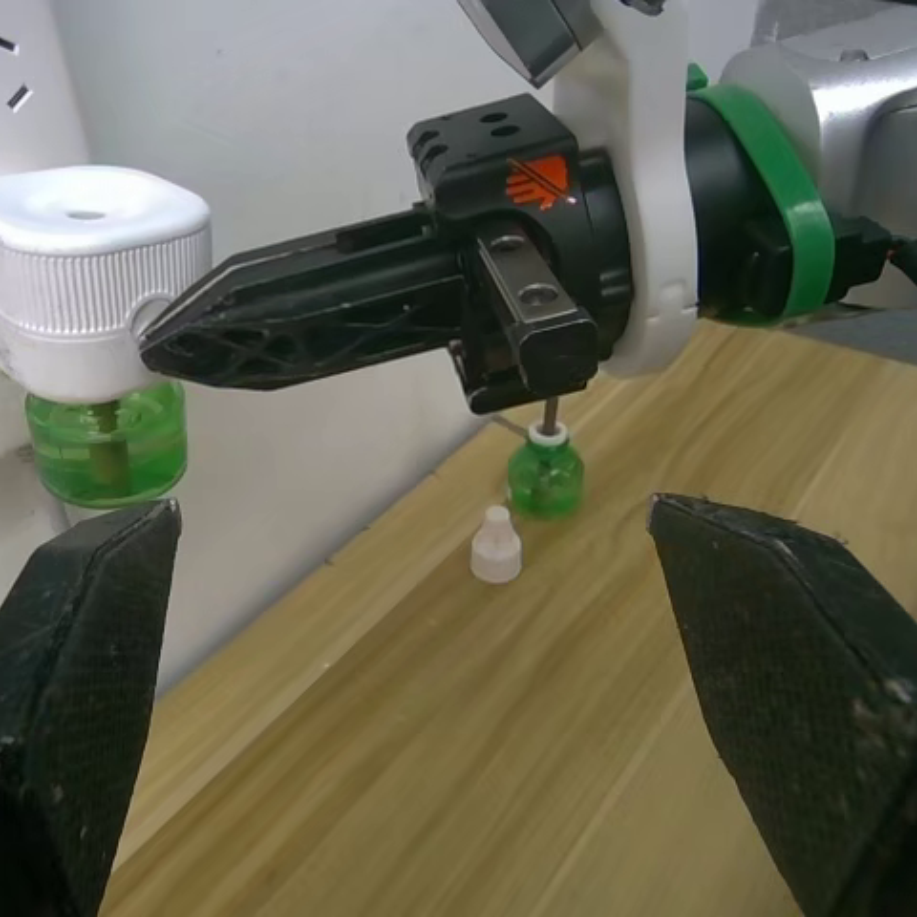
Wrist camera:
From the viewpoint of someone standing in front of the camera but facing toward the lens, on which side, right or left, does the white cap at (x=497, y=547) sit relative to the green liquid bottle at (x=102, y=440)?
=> Left.
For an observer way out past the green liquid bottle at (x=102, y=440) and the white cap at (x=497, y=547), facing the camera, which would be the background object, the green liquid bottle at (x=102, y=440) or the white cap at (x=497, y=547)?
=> The green liquid bottle.
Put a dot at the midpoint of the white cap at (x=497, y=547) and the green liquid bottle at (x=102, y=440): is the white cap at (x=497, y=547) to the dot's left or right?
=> Right.
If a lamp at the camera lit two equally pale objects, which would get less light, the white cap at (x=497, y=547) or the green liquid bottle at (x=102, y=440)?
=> The white cap.
